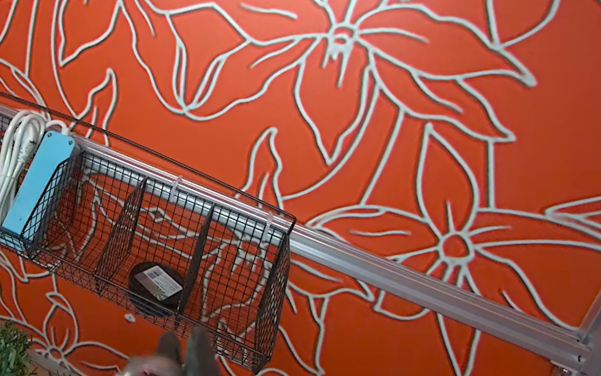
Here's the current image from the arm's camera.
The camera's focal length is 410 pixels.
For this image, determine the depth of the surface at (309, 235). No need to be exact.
About 0.64 metres.
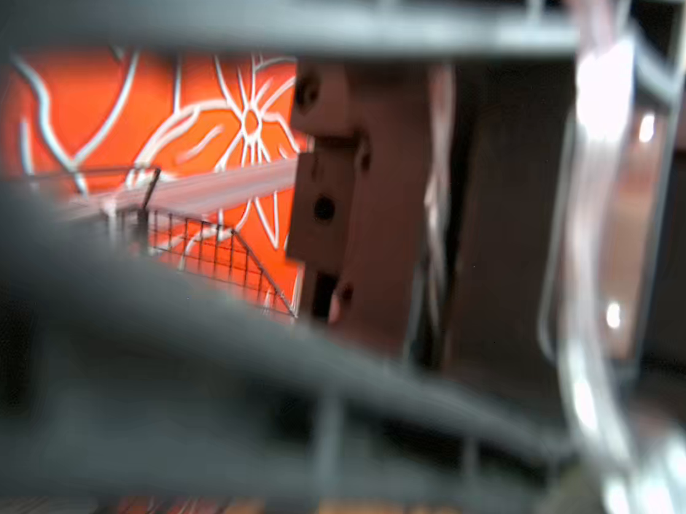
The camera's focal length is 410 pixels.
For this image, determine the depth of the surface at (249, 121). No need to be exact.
About 0.51 metres.
